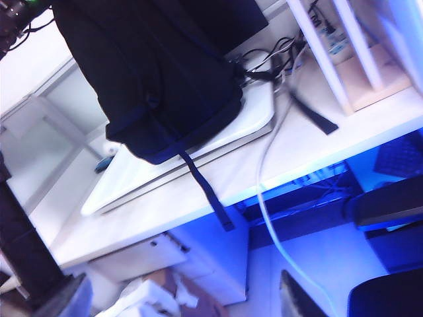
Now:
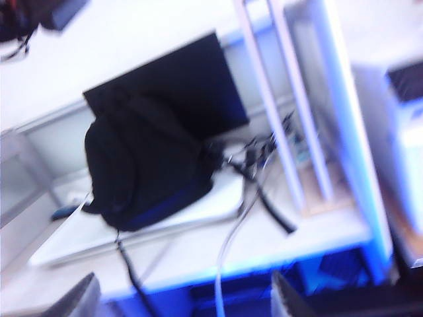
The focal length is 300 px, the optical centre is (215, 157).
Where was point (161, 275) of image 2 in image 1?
[204, 202]
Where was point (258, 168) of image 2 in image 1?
[286, 76]
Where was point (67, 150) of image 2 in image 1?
[89, 102]
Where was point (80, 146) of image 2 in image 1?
hidden
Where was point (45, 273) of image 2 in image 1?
[100, 220]
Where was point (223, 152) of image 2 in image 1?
[245, 67]
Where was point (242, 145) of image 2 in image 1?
[264, 55]
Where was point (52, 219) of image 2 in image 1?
[97, 171]
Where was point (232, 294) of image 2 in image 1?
[286, 209]
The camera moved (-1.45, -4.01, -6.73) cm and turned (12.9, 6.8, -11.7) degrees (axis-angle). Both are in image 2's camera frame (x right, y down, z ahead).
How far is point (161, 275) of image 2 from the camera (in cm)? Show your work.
In image 1: (204, 202)
Lens distortion: small
Corrected for the turn = (204, 202) rotated by (-12.9, -6.8, 11.7) degrees = (149, 268)
Disparity in x = 149 - 161 = -12 px
Pixels from centre = 149 - 215 = -66 px
Depth = (focal length · move right - pixels from centre · move ahead) / disparity = (300 · (-1.45) - (-66) · (-6.73)) / (-12) = (-435 - 444.18) / (-12) = -879.18 / (-12) = 73.3 cm
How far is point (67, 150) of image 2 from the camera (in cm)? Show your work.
In image 1: (89, 102)
Lens distortion: small
Corrected for the turn = (89, 102) rotated by (-12.9, -6.8, 11.7) degrees = (56, 140)
Disparity in x = 56 - 67 = -11 px
Pixels from centre = 56 - 215 = -159 px
Depth = (focal length · move right - pixels from centre · move ahead) / disparity = (300 · (-1.45) - (-159) · (-6.73)) / (-11) = (-435 - 1070.07) / (-11) = -1505.07 / (-11) = 136.8 cm
